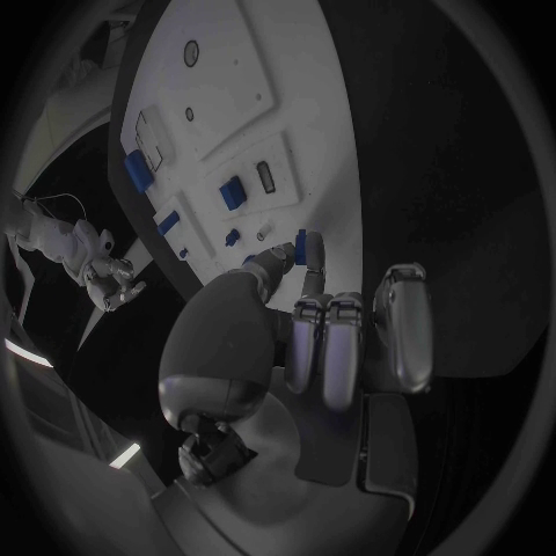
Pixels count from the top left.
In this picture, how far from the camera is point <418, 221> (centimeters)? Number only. 9.8
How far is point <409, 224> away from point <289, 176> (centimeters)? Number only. 10.7
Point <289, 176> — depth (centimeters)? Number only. 11.9
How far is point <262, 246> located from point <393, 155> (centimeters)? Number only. 16.4
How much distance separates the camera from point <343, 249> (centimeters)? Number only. 14.9
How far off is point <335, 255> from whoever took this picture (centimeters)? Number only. 15.9
